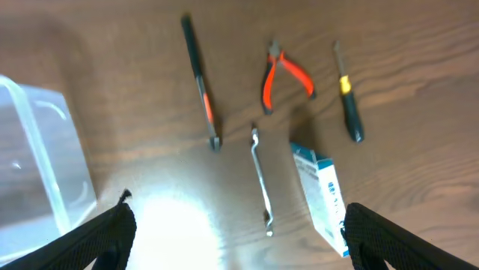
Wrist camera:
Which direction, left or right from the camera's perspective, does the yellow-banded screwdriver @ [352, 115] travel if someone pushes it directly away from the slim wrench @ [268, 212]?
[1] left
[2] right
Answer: 2
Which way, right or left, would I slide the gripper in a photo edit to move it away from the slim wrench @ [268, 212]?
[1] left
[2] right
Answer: 1
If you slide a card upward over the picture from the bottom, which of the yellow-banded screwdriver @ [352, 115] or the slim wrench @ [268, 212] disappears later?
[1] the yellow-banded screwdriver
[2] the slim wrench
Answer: 1
